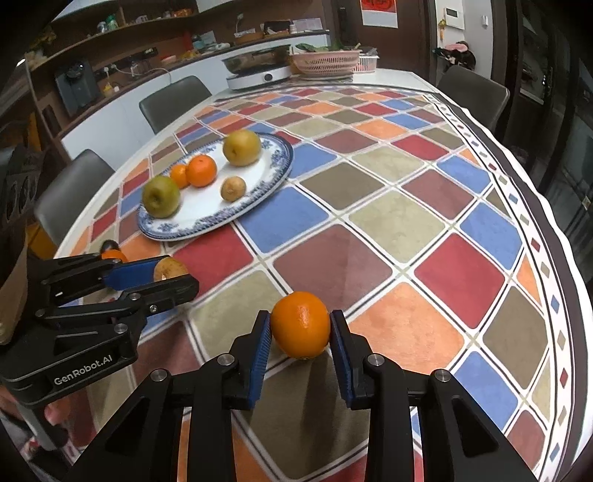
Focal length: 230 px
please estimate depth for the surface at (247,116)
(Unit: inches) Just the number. 16.7
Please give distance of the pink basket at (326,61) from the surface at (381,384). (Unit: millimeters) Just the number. 765
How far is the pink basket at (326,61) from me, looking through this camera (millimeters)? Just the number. 501
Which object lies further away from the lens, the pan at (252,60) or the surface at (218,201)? pan at (252,60)
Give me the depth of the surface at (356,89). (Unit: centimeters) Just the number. 47.3
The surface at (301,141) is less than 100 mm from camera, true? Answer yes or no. No
